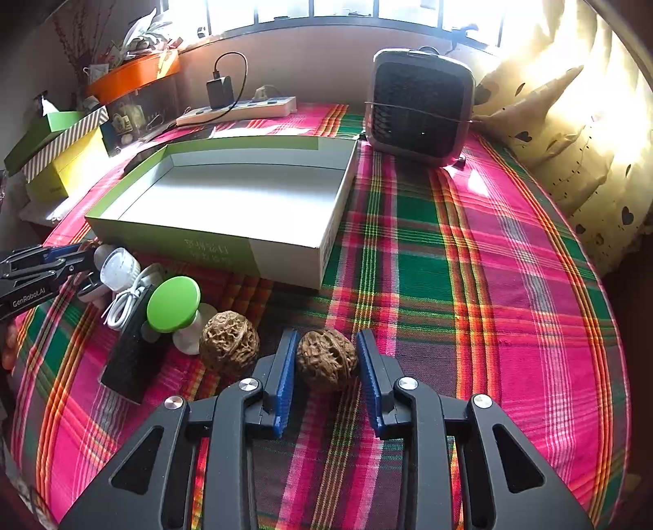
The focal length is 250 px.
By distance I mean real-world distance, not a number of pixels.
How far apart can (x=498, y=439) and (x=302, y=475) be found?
0.08m

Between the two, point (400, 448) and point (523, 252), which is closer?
point (400, 448)

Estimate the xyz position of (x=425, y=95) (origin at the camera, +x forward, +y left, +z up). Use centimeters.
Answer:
(18.9, -10.1, 17.8)

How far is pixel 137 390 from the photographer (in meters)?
0.09

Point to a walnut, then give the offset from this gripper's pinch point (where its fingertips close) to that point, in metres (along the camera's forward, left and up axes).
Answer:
(326, 359), offset (-0.030, 0.000, 0.001)

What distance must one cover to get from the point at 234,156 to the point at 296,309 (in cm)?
20.1

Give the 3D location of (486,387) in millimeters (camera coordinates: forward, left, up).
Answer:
(106, -88, -62)

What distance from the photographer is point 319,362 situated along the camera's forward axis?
0.10m

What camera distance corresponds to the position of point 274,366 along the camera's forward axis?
87mm

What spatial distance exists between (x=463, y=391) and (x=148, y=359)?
0.17 metres

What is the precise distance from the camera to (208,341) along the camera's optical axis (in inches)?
3.92

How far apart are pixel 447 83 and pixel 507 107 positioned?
0.28m

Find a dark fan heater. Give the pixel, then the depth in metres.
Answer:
(420, 106), 0.200 metres

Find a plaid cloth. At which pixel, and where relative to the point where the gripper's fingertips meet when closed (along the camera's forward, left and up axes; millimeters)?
[469,253], offset (37, -107, 52)

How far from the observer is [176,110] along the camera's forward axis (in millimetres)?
499

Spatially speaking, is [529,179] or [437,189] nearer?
[437,189]

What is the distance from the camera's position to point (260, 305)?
142 millimetres

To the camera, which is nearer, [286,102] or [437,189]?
[437,189]

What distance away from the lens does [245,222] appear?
7.35 inches

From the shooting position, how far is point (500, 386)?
105mm
